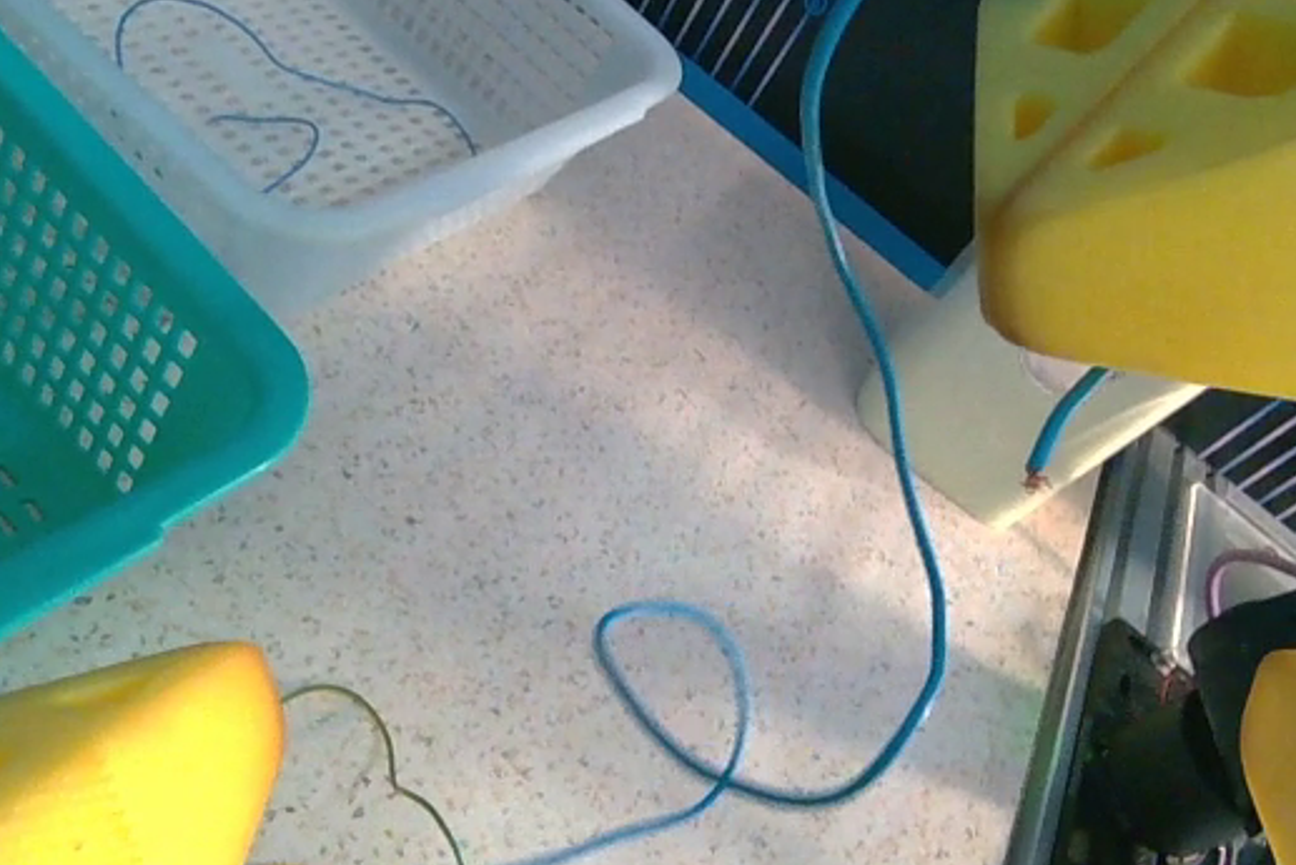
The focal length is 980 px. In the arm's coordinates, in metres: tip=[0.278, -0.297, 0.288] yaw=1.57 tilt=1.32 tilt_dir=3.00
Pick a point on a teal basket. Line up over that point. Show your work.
Teal basket: at (124, 384)
Spot straight below the gripper: below the picture
Offset right in the picture ≈ -0.116 m
Offset up in the picture ≈ 0.170 m
Picture right, in the arm's axes = (cos(yaw), sin(yaw)) = (cos(1.57), sin(1.57)) = (0.001, 1.000)
Picture up, in the arm's axes = (-sin(yaw), cos(yaw)) = (-1.000, 0.001)
Move = offset right · picture right + offset up · picture up = -0.116 · (0.001, 1.000) + 0.170 · (-1.000, 0.001) = (-0.170, -0.116) m
Goal = tip + move = (0.278, -0.297) + (-0.170, -0.116) = (0.108, -0.413) m
Length of the move = √((-0.170)² + (-0.116)²) = 0.206 m
Lined up before moving (within 0.02 m)? 0.206 ≥ 0.02, so no
